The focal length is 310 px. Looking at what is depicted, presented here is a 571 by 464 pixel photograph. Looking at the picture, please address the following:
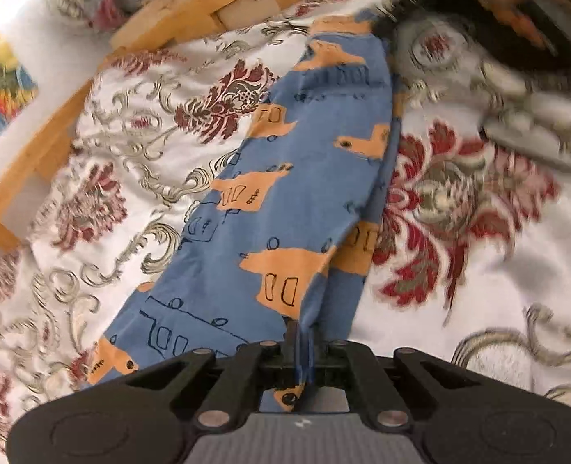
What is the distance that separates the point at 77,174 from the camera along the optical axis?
483 mm

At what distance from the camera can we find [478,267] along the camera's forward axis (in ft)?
0.462

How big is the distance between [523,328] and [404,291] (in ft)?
0.242

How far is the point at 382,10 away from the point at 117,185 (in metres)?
0.421

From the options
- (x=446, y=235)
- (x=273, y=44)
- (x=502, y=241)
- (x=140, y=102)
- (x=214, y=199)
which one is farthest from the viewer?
(x=140, y=102)

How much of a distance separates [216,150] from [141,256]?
0.148 metres

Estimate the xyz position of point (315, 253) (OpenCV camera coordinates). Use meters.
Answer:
(0.018, 0.013, 0.182)

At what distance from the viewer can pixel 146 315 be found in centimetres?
20.8

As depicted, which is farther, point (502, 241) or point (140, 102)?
point (140, 102)

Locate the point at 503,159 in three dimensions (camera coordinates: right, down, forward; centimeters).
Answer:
(14.6, -5.3, 16.4)

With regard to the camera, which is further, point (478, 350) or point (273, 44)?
point (273, 44)

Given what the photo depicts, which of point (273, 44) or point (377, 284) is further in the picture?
point (273, 44)

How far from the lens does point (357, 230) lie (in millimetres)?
192

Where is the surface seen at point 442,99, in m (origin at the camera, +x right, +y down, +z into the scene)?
(0.141, -0.125, 0.233)

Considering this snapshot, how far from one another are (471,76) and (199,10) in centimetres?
56.2

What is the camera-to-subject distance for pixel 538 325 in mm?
103

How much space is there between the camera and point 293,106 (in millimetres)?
297

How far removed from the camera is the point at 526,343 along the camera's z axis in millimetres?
102

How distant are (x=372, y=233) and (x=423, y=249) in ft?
0.116

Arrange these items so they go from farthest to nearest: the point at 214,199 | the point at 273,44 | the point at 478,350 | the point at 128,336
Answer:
the point at 273,44
the point at 214,199
the point at 128,336
the point at 478,350

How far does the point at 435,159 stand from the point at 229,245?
170mm

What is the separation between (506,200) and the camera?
14.9 cm

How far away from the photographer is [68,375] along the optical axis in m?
0.237
